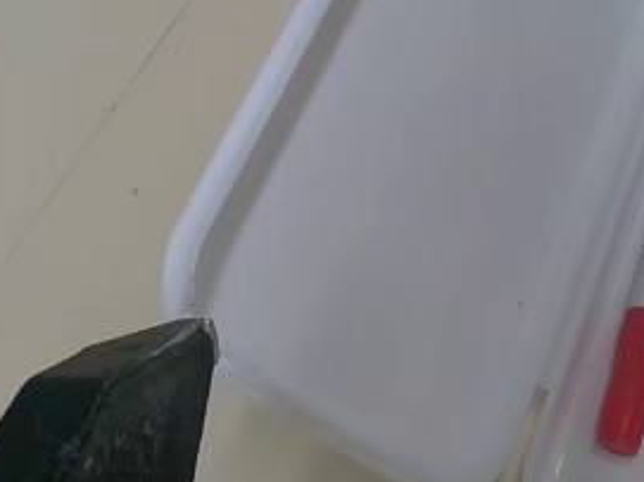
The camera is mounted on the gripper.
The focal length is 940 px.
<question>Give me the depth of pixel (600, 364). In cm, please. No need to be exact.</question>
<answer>approximately 21 centimeters</answer>
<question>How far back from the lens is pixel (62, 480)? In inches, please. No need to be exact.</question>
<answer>approximately 3 inches</answer>
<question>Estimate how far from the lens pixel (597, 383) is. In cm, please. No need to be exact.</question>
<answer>approximately 21 centimeters</answer>
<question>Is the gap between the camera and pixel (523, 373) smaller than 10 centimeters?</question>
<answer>no</answer>
